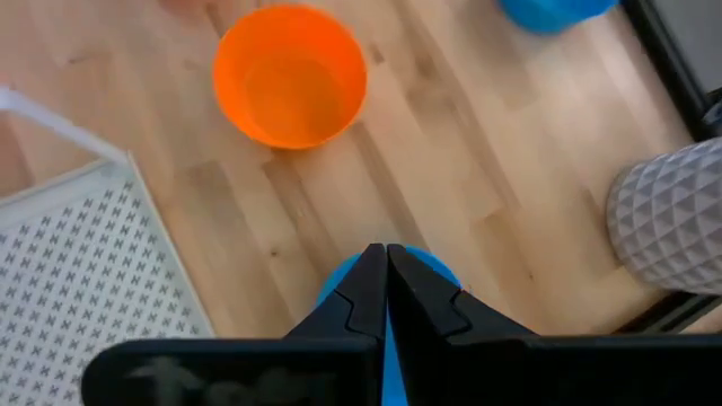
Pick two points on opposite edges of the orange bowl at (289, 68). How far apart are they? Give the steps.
Real span ≈ 11.9 cm
Edges: (213, 76), (366, 76)
Apparent span = 366 − 213 = 153 px
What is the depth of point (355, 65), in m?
0.306
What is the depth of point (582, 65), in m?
0.380
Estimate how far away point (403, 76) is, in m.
0.348
